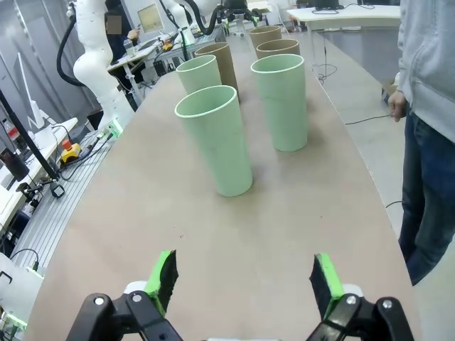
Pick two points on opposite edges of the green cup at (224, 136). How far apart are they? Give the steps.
Physical span: about 16.9 cm
Edges: (199, 90), (250, 184)
Apparent span = sqrt((250 - 199)^2 + (184 - 90)^2) = 107 px
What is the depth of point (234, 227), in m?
0.370
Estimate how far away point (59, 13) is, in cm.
323.9
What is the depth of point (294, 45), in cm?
43.7
